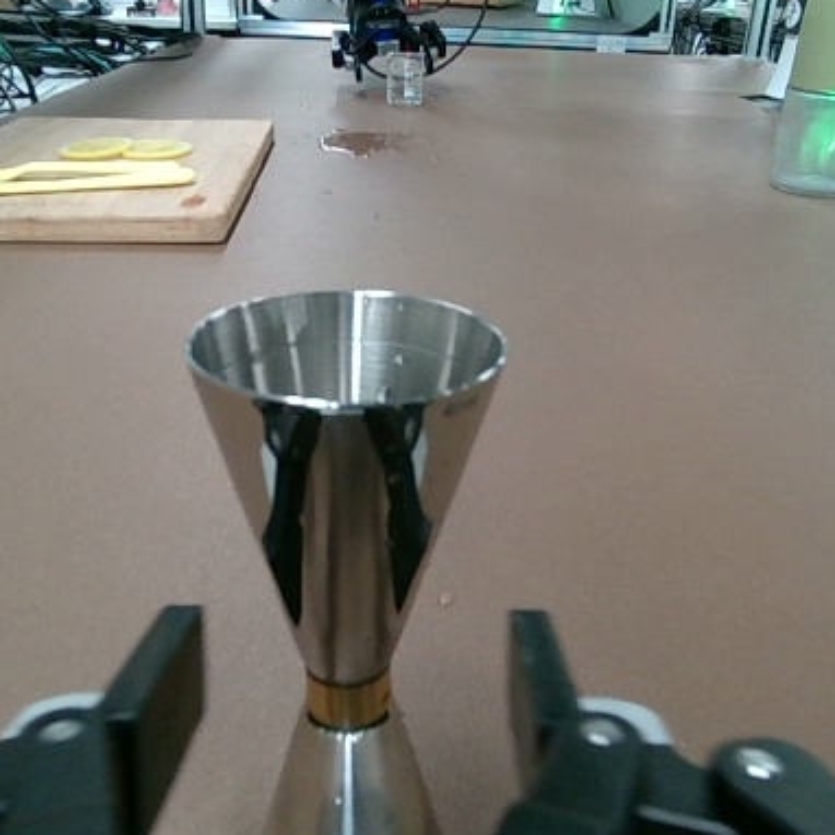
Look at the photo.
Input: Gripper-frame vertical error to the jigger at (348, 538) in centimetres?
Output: up by 3.7
